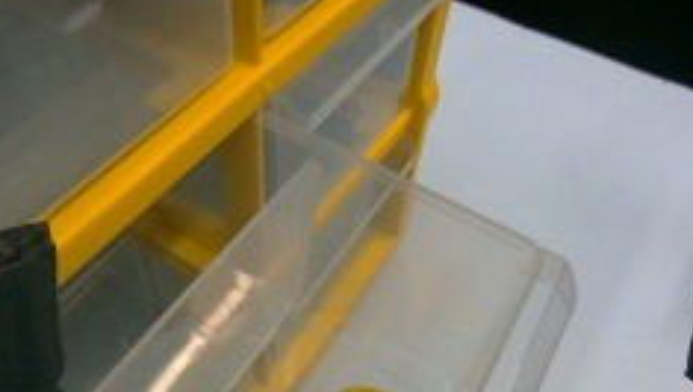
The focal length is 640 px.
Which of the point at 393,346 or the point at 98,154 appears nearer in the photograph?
the point at 98,154

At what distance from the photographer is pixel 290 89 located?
19.3 centimetres

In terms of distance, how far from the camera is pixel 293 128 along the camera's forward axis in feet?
0.606

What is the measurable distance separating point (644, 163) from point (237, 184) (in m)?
0.374

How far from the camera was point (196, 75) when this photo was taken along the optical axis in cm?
15.8

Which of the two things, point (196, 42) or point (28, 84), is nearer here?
point (28, 84)

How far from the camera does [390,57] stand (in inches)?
10.72

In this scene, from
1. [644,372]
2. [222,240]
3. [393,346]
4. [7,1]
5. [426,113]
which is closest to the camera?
[7,1]

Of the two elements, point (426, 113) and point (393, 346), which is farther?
point (426, 113)

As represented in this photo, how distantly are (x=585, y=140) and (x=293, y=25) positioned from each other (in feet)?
1.197

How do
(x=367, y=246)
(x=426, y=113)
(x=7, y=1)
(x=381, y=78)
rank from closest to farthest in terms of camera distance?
(x=7, y=1), (x=367, y=246), (x=381, y=78), (x=426, y=113)

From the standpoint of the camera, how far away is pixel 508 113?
512 mm

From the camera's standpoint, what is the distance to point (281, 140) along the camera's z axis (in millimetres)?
189

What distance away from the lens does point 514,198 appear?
449 millimetres

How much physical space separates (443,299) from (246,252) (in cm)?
6.3

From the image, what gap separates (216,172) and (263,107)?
0.040 metres

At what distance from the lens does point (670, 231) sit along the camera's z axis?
1.450ft

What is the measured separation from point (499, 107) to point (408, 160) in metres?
0.211

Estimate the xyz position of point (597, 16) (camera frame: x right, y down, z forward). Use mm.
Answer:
(275, -197, 727)

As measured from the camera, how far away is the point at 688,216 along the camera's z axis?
0.452 m

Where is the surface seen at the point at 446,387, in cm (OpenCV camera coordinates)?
(3.3, 6.4, 21.3)

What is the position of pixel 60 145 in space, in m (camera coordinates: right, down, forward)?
(-0.058, -0.010, 0.127)

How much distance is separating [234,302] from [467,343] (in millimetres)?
77
